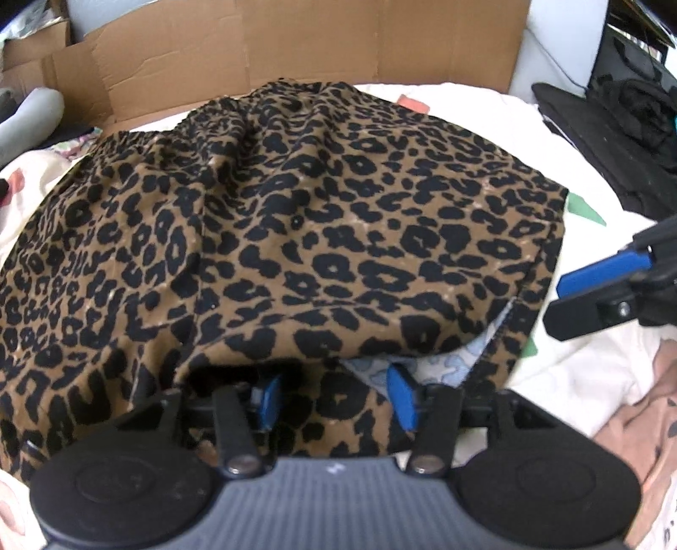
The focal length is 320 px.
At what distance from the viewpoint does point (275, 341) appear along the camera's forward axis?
4.95 inches

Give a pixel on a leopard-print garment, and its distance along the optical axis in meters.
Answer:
(317, 211), 0.209 meters

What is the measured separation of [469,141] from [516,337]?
7.76 inches

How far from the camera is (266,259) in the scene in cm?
18.0

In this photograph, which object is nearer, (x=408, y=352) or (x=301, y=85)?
(x=408, y=352)

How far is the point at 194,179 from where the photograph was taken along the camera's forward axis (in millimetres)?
219

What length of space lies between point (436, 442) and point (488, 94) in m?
0.499

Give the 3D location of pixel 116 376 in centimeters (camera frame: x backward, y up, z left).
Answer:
(-11.5, -4.0, 10.4)

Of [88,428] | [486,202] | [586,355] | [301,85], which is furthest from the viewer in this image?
[301,85]

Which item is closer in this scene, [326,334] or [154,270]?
[326,334]

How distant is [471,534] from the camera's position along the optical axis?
35 millimetres

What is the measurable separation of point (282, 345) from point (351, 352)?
0.030m

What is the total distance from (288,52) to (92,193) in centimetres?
35.2

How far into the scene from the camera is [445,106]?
1.135ft

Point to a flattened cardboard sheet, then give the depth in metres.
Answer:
(295, 42), 0.354 metres

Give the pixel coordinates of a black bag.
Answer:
(613, 140)

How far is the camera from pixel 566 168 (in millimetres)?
275

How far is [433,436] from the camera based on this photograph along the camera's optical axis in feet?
0.219

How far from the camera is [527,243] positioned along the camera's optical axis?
187 mm

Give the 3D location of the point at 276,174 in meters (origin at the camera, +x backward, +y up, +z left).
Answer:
(-0.216, 0.088, 0.046)
